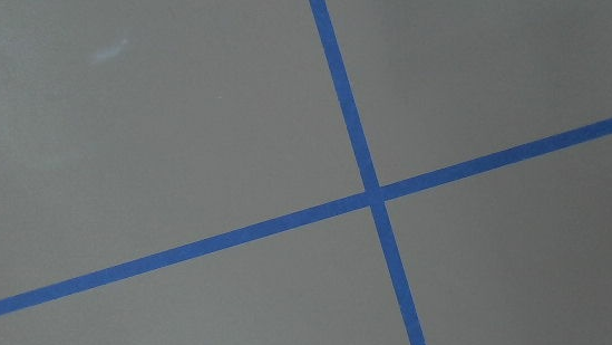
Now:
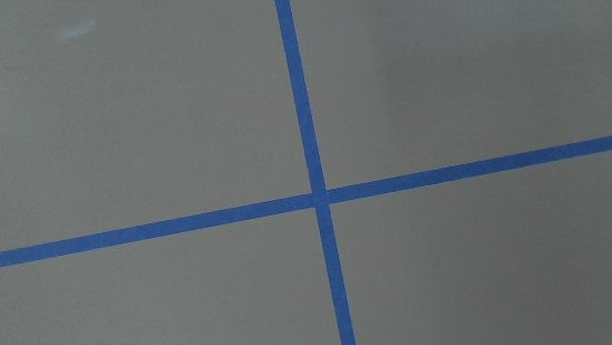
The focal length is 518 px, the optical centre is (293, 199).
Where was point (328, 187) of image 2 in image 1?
[381, 183]
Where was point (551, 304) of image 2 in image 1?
out of view
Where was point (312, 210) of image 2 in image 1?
[367, 209]
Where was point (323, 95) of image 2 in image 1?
[368, 89]
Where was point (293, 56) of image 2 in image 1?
[332, 51]
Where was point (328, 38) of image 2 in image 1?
[367, 28]
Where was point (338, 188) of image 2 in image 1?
[391, 184]
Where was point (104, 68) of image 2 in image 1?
[142, 87]
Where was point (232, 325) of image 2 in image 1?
[298, 332]
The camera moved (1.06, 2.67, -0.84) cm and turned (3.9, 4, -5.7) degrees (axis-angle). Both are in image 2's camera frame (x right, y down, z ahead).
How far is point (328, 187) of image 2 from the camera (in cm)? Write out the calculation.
Same point in image 1: (381, 183)
Lens distortion: small
Without the rotation = (381, 183) rotated by (-3.9, -4, 5.7) degrees = (344, 225)
Shift in y = 225 - 187 = 38 px
Pixels from centre = 225 - 199 = 26 px
Depth = (focal length * move down - pixels from centre * move ahead) / shift = (518 * 2.67 - 26 * (-0.84)) / 38 = (1383.06 - (-21.84)) / 38 = 1404.9 / 38 = 37.0 cm
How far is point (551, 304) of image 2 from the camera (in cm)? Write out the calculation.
Same point in image 1: out of view, so can't triangulate
Depth by eye ≈ 36.6 cm
